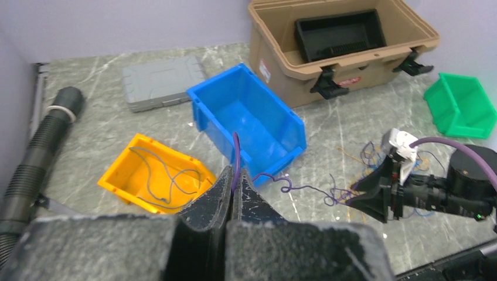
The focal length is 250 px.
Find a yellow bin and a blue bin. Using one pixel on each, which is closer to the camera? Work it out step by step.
Yellow bin: at (137, 178), depth ~ 52.8 cm
Blue bin: at (237, 106), depth ~ 65.5 cm
Comparison: 52.8 < 65.5
Closer: yellow bin
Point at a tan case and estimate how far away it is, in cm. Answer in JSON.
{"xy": [290, 76], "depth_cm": 51.7}
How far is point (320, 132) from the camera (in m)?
0.654
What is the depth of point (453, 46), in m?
0.769
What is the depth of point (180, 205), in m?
0.509
